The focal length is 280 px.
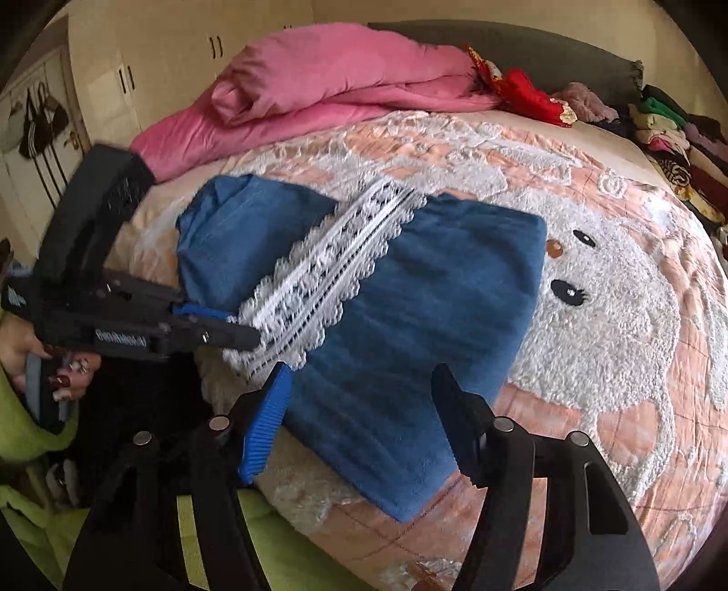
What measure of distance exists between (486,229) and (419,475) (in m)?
0.174

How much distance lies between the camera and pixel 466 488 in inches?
4.46

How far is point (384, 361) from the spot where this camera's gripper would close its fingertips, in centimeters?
2.9

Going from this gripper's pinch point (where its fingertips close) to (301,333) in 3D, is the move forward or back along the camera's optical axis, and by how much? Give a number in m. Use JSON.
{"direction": "forward", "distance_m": 0.045}

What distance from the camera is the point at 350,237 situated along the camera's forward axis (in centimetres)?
20.5

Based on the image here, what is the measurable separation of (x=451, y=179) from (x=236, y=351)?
30.3cm

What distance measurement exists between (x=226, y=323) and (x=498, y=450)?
0.506 feet

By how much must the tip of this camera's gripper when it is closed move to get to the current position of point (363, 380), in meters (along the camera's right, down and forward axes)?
(0.000, 0.009, 0.022)

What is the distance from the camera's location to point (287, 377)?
0.389 ft

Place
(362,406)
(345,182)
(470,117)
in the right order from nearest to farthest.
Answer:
1. (362,406)
2. (345,182)
3. (470,117)

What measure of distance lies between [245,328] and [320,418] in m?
0.072

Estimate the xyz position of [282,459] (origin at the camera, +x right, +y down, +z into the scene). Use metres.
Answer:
(-0.051, 0.104, 0.153)

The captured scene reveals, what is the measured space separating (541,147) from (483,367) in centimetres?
56.5

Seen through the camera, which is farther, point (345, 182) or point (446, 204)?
point (345, 182)

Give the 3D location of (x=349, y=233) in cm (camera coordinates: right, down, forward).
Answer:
(-0.9, -4.9, 20.7)

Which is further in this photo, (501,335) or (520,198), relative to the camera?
(520,198)

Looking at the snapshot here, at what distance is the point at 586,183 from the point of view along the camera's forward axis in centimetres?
30.8

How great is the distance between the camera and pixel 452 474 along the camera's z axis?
0.393 feet

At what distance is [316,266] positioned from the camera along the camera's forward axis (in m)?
0.196

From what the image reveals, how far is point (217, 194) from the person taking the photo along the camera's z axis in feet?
0.847

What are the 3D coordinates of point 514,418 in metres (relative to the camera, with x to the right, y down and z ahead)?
(0.086, 0.067, 0.130)

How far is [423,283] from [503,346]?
0.064 metres

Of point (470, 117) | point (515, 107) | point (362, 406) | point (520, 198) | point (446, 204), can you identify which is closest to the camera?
point (362, 406)

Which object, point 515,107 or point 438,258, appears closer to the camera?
point 438,258

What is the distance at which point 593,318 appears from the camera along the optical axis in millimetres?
154

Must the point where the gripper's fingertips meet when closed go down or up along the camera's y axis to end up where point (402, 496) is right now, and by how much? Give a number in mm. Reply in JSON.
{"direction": "down", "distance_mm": 55}

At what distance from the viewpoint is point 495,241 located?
18.6 cm
